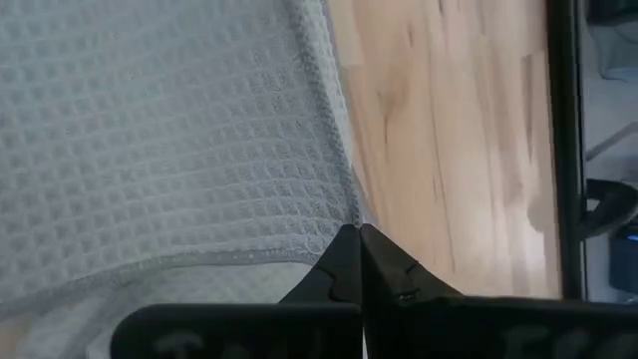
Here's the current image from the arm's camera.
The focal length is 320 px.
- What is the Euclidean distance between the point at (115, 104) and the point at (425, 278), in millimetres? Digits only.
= 141
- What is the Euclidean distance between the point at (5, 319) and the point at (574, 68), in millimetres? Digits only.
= 443
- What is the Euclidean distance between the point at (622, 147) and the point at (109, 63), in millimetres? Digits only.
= 3364
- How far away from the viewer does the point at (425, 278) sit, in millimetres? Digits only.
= 68
